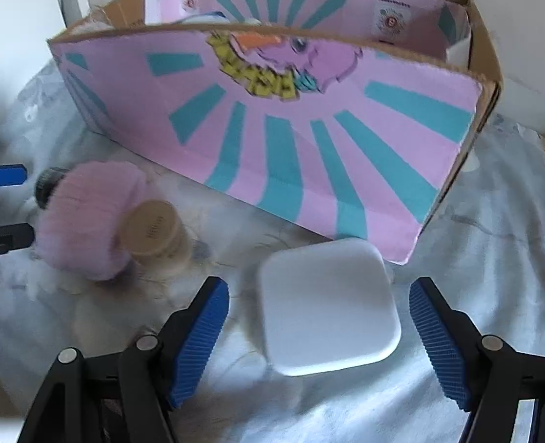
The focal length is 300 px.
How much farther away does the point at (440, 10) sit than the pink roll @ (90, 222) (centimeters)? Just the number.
3.1
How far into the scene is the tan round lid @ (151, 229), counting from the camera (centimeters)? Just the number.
14.4
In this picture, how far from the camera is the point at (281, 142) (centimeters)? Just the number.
13.1
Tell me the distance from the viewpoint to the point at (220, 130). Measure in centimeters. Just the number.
14.4
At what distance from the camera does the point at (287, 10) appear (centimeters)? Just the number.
22.6
